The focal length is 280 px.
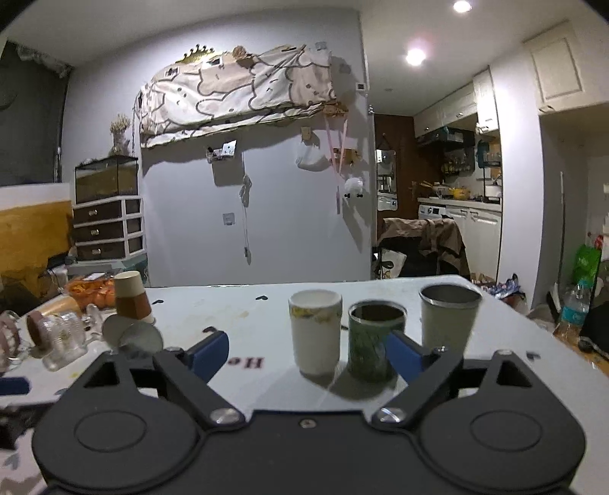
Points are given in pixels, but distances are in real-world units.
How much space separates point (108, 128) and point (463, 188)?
3.263 m

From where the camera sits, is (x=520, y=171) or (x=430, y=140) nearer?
(x=520, y=171)

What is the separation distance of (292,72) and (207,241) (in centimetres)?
90.0

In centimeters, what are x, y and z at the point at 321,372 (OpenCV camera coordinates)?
(1.4, 13.8, 34.3)

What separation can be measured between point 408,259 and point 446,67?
163.1 centimetres

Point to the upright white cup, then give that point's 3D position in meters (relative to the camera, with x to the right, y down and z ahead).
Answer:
(315, 329), at (0.005, 0.074, 0.320)

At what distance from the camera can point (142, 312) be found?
0.463 meters

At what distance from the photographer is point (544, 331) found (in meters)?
0.368

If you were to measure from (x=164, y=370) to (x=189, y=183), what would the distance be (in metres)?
1.337

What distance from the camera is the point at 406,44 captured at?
1.368 metres

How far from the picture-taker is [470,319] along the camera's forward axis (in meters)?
0.290

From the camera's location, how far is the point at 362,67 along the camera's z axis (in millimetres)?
1103

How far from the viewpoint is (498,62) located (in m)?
1.242

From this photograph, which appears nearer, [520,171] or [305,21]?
[305,21]

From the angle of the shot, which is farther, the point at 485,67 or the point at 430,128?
the point at 430,128

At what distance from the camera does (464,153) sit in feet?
8.825

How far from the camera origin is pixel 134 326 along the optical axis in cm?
32.3

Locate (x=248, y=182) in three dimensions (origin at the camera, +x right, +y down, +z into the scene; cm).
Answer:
(-28.6, -37.6, 123.4)
